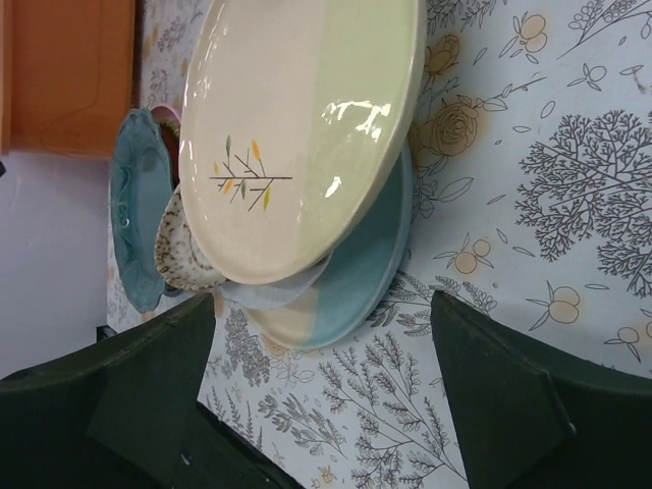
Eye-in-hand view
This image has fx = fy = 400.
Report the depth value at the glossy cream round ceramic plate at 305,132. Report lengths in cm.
19.9 centimetres
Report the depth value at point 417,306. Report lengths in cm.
21.5 centimetres
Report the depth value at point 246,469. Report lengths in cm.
36.5 centimetres
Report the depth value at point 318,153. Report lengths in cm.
19.1 centimetres
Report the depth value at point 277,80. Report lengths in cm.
22.0 centimetres
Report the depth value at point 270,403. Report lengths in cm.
32.8 centimetres
